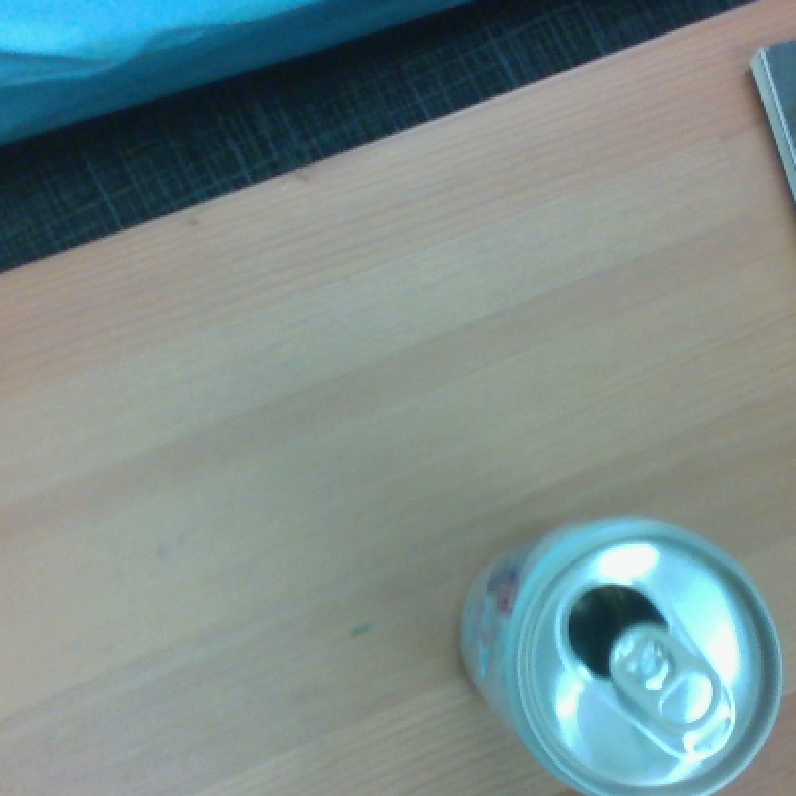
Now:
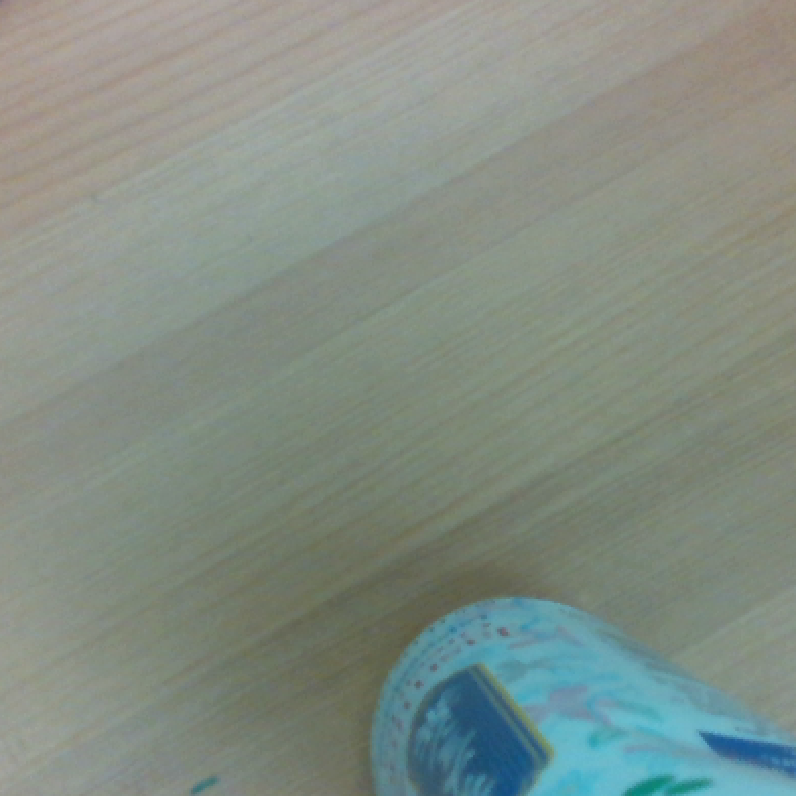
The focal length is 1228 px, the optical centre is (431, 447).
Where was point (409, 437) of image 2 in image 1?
[506, 440]
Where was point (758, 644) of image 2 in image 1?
hidden
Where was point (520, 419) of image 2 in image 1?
[574, 438]
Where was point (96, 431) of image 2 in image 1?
[326, 413]
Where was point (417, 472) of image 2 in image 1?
[508, 461]
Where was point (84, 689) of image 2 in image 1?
[300, 561]
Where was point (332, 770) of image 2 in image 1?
[437, 632]
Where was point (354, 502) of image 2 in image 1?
[469, 474]
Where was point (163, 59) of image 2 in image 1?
[393, 208]
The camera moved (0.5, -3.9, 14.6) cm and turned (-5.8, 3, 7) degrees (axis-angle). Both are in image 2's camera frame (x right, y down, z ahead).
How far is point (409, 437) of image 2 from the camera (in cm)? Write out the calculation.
Same point in image 1: (506, 440)
Lens distortion: small
Without the rotation = (506, 440) rotated by (5.8, -3, -7) degrees = (433, 310)
Parallax in y = 310 - 437 = -127 px
Pixels from centre = 310 - 447 = -137 px
Depth = (focal length * move down - pixels from centre * move ahead) / parallax = (1228 * (-3.9) - (-137) * 14.6) / (-127) = (-4789.2 - (-2000.2)) / (-127) = -2789 / (-127) = 22.0 cm
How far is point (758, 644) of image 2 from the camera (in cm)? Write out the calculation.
Same point in image 1: hidden, so can't triangulate
Estimated depth ≈ 22.8 cm
